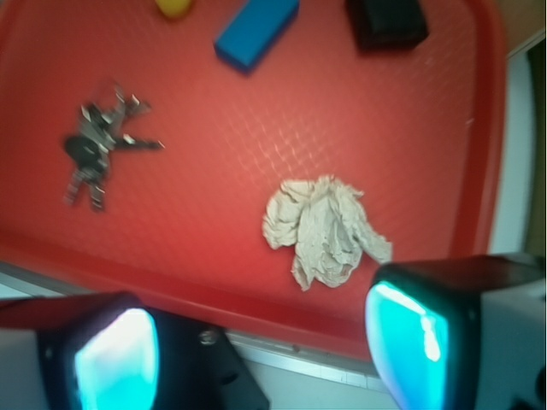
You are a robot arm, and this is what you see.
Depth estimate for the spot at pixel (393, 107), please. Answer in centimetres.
19 cm
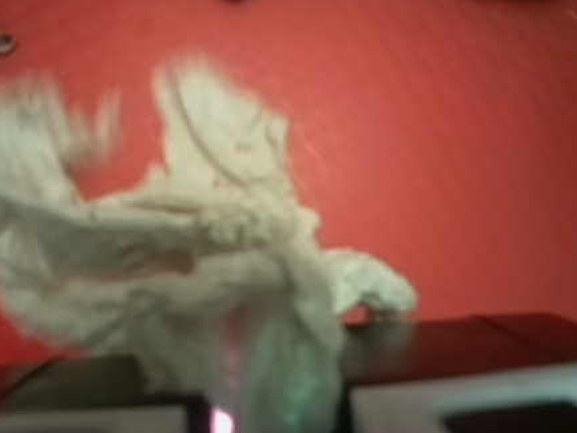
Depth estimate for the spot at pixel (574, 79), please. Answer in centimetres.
17 cm
